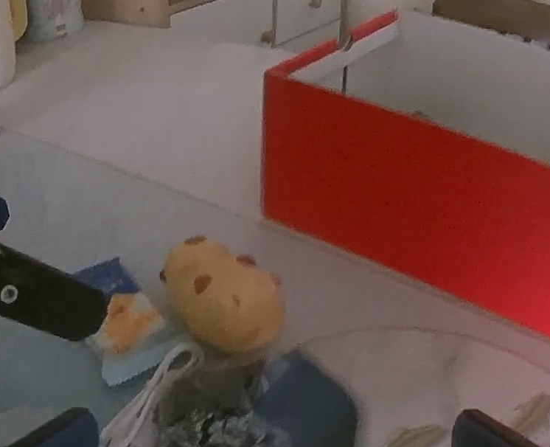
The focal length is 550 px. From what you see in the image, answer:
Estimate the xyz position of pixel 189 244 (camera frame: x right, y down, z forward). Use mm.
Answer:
(-44, 11, 284)

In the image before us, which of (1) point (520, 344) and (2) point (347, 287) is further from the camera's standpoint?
(2) point (347, 287)

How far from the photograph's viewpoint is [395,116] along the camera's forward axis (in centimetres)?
27.9

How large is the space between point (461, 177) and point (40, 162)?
0.345 meters

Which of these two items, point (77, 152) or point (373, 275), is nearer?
point (373, 275)

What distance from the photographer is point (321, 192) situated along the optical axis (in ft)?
1.107

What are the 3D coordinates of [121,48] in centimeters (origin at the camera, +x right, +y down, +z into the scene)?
(-19.9, -23.3, 67.7)

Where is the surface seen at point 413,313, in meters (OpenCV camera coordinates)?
(0.081, 0.051, 0.311)

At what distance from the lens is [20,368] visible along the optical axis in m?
0.270

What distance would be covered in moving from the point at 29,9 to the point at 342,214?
0.605m

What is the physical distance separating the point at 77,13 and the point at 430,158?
653mm

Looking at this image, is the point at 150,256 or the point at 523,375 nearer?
the point at 523,375

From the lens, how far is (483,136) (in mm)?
463

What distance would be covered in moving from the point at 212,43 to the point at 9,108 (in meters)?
0.269

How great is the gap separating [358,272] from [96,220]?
18.5cm

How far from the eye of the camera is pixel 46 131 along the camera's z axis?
1.608 feet

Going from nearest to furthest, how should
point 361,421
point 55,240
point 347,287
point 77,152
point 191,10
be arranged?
point 361,421, point 347,287, point 55,240, point 77,152, point 191,10

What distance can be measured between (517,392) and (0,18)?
2.014 feet

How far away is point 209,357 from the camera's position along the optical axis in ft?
0.910

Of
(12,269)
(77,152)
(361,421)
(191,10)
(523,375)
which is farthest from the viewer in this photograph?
(191,10)

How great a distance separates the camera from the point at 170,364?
0.268 meters

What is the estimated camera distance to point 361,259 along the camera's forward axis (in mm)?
348

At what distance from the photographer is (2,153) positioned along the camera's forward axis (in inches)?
18.09
